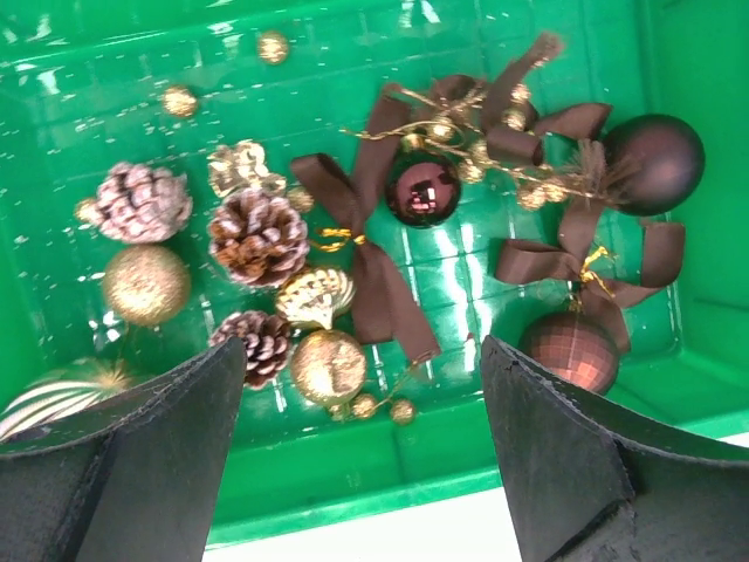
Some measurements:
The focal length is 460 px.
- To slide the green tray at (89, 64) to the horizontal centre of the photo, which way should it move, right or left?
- right
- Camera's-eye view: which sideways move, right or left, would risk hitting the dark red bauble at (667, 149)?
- right
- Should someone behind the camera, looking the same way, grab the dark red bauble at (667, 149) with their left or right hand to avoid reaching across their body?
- right
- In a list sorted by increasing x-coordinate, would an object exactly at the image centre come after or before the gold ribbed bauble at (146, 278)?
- after
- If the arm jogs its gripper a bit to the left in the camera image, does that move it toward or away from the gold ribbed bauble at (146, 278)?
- toward
